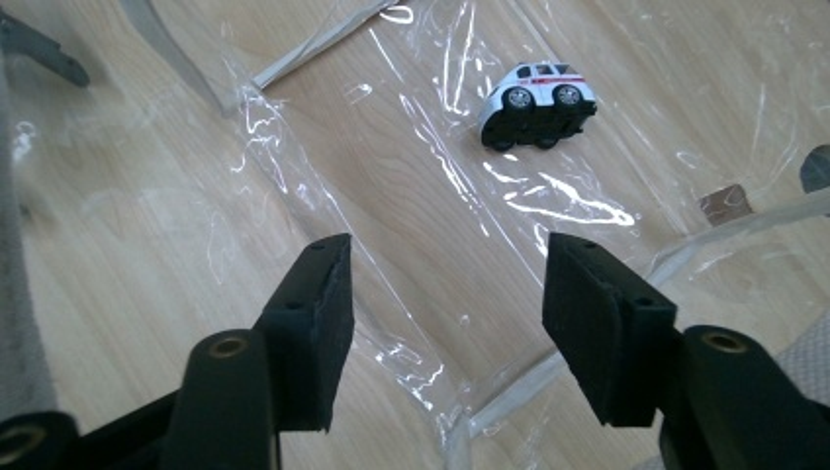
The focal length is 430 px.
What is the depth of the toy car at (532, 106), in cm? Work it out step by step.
Actual span ≈ 6.1 cm
Opposite edges: (486, 106), (596, 106)
Apparent span = 596 − 486 = 110 px
Distance = focal length × actual span ÷ apparent span = 430 × 6.1 ÷ 110 = 23.8 cm
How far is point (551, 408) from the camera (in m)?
0.247
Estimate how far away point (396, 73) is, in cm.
26.9
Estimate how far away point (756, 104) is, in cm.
28.7
